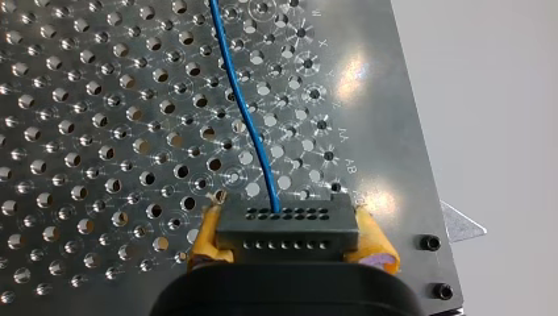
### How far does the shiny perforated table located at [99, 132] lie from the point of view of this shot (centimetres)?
Its depth is about 23.8 centimetres.

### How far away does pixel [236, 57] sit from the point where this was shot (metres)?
Pixel [236, 57] sits about 0.246 metres away.

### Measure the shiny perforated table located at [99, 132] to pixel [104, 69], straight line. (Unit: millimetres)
39 millimetres

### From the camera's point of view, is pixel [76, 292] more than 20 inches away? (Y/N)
N

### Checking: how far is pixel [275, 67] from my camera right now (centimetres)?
Roughly 24.9 centimetres.

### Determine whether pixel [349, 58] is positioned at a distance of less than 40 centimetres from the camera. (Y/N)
Y

